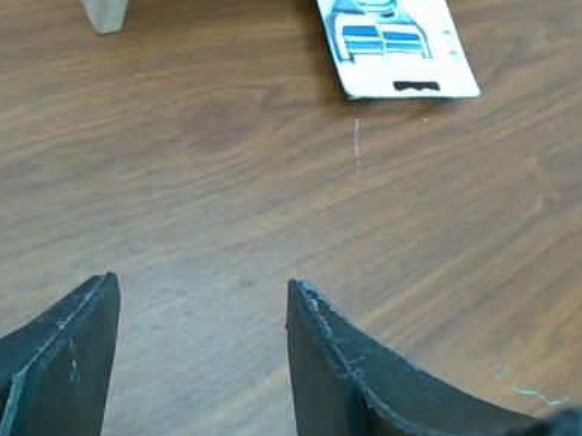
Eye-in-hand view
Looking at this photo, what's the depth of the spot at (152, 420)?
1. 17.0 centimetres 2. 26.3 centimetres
2. 26.3 centimetres
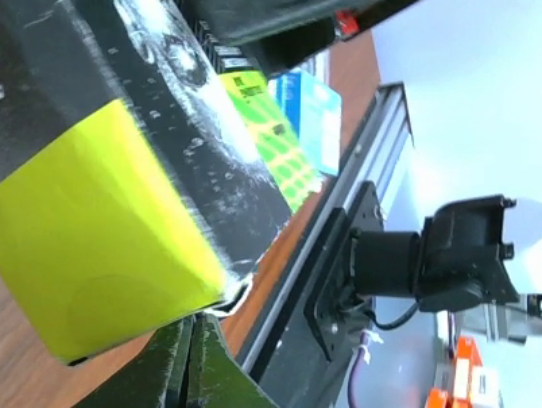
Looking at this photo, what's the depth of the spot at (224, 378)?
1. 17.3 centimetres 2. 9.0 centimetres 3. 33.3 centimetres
2. 9.0 centimetres
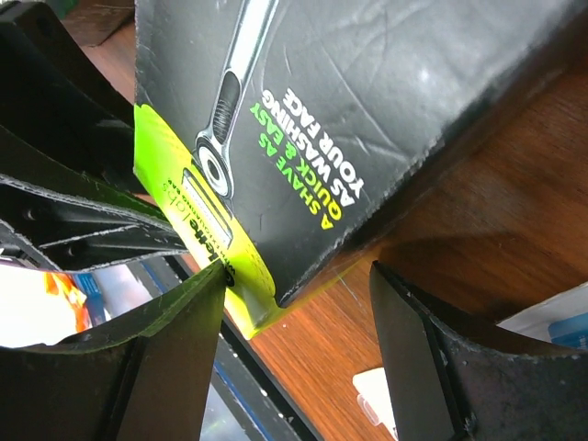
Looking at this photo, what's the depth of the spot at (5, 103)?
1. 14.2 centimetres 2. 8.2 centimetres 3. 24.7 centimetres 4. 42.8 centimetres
1. 14.2 centimetres
